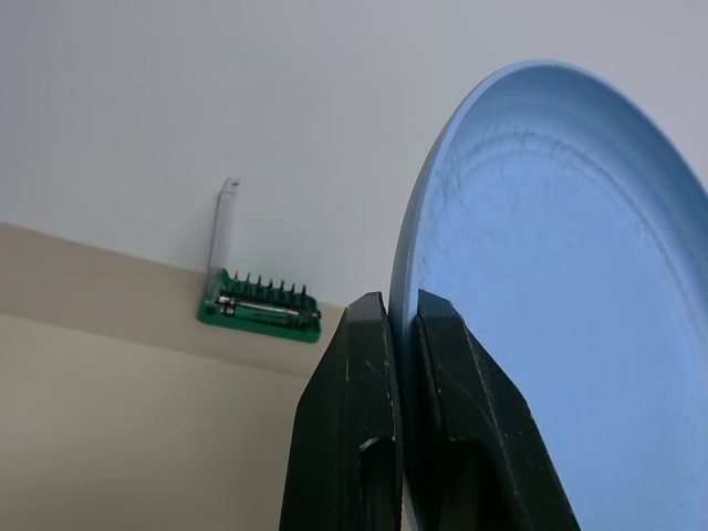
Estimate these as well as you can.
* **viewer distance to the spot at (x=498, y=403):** 0.07 m
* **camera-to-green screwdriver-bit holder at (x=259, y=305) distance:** 0.57 m
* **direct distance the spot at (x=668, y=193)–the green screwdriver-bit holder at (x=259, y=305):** 0.47 m
